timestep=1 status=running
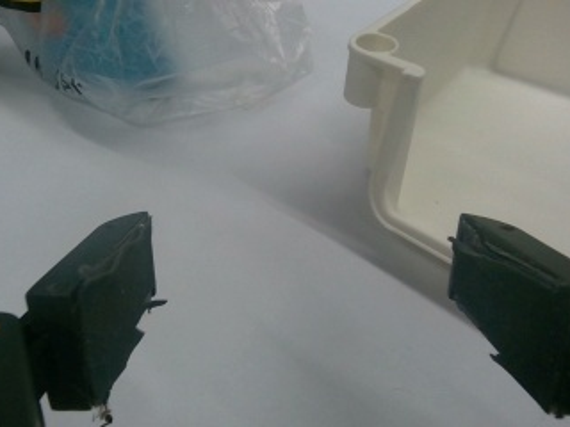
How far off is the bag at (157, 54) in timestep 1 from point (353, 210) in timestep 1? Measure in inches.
6.1
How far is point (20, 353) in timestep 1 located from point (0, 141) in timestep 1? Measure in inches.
9.4
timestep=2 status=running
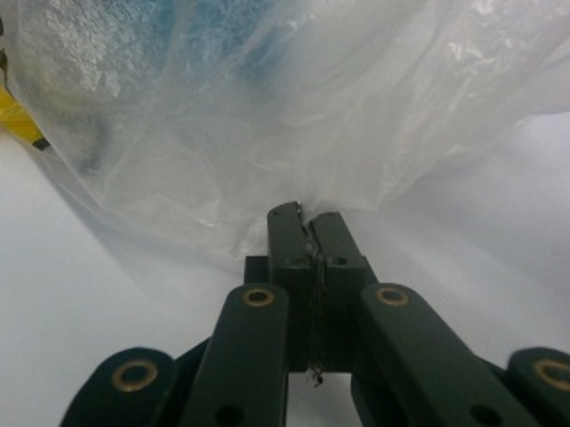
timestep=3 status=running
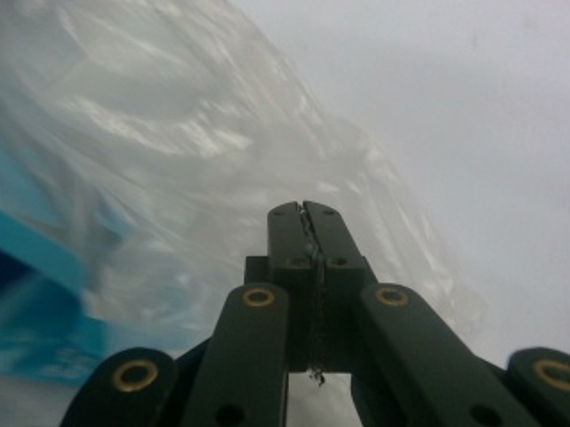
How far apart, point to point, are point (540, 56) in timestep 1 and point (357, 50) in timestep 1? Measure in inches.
7.7
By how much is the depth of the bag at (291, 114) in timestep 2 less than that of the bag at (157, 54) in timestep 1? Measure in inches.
4.8
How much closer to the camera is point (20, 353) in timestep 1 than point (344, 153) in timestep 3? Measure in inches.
4.9
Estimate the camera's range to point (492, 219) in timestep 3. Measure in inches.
6.0
